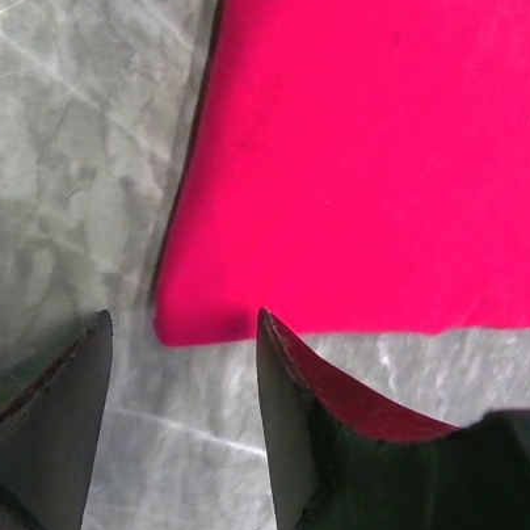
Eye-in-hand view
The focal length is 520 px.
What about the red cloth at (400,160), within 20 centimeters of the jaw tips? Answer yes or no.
Yes.

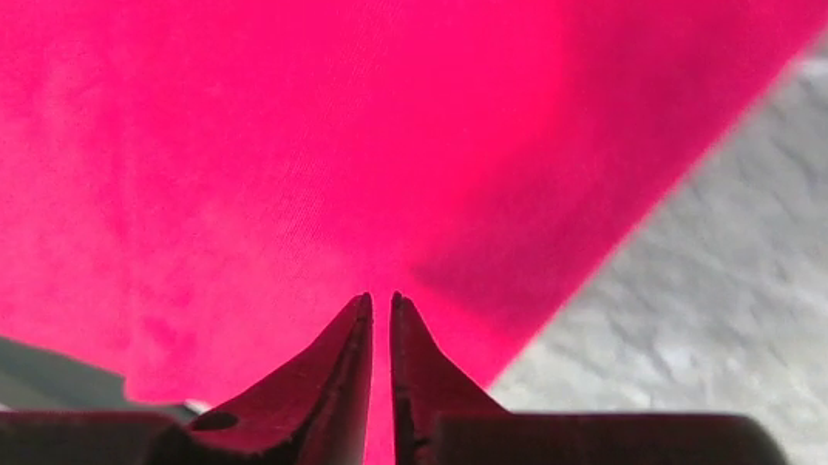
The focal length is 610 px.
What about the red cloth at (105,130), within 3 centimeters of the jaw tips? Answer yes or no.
No.

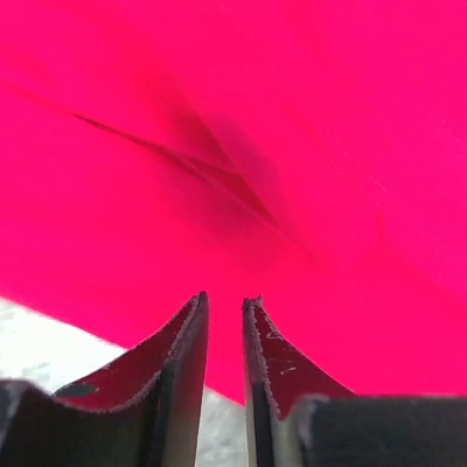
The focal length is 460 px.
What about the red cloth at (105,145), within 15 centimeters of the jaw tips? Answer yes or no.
Yes.

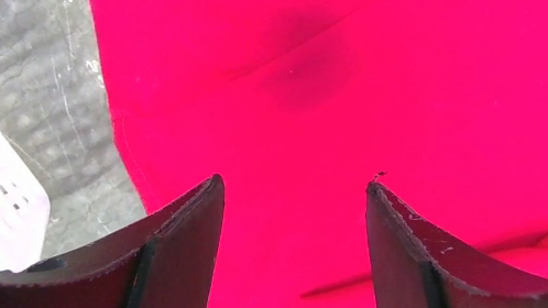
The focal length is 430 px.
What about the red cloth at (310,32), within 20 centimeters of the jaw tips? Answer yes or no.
Yes.

